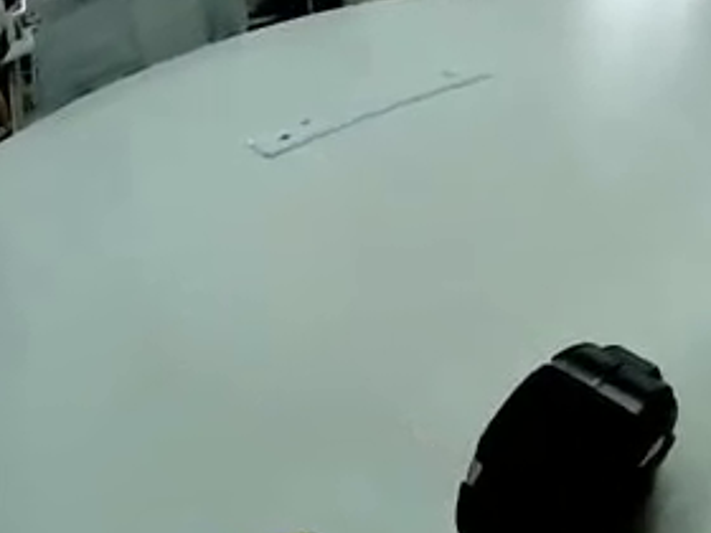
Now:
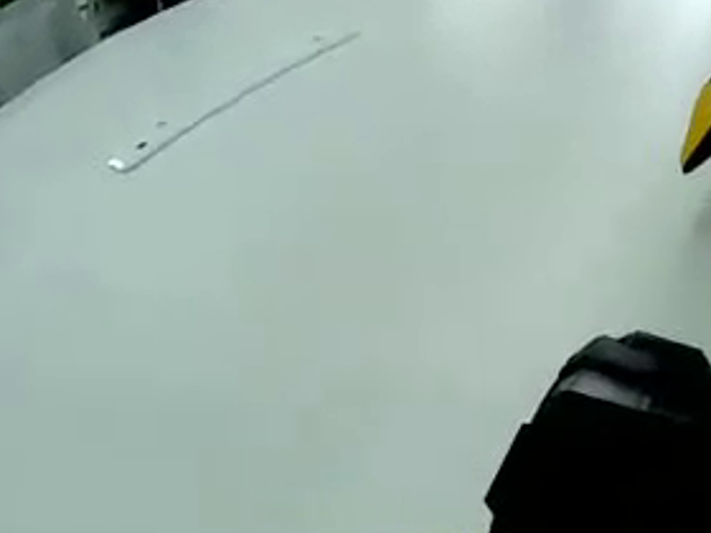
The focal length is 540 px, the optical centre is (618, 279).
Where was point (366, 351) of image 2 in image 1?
[450, 333]
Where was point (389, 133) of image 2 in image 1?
[505, 168]
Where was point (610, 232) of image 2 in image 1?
[668, 280]
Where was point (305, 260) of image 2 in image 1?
[417, 256]
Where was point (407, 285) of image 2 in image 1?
[494, 291]
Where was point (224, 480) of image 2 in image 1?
[314, 400]
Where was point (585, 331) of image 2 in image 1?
hidden
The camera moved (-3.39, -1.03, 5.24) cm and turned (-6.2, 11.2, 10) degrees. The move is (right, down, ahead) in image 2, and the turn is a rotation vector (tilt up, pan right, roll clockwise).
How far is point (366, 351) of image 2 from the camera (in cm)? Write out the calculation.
Same point in image 1: (450, 333)
Lens distortion: too large to triangulate
Estimated depth: about 20.8 cm
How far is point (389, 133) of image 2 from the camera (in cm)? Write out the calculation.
Same point in image 1: (505, 168)
Lens distortion: too large to triangulate
Estimated depth: about 33.7 cm
